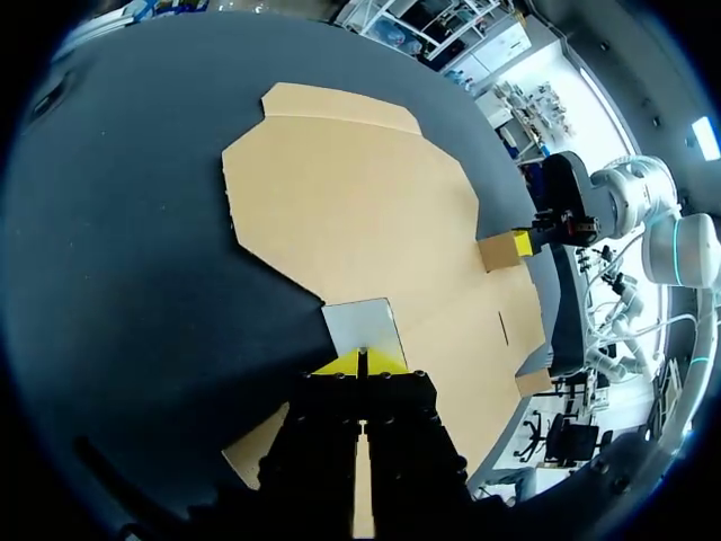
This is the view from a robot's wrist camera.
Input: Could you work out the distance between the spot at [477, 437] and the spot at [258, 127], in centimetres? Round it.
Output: ~32 centimetres
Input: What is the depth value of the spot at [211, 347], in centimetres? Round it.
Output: 9 centimetres or so.
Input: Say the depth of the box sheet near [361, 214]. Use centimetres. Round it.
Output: The box sheet near [361, 214] sits about 16 centimetres away.
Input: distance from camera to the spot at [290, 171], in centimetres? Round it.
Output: Roughly 14 centimetres from the viewpoint.
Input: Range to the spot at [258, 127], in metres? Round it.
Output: It's about 0.13 metres away.
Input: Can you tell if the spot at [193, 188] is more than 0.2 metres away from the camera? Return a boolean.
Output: False
